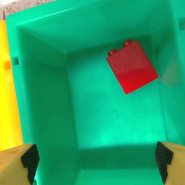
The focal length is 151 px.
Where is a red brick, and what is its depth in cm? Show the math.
Pixel: (132, 71)
Edge pixels: (121, 48), (142, 86)
Size in the image = √((142 - 121)² + (86 - 48)²) = 43 px
True size ≈ 3.8 cm
Distance from the camera = focal length × true size / size in the image = 151 × 3.8 / 43 = 13.3 cm
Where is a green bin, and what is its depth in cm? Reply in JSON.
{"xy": [40, 96], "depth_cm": 11.8}
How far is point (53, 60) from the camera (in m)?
0.145
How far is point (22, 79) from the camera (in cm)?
10.6
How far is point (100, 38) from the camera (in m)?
0.153
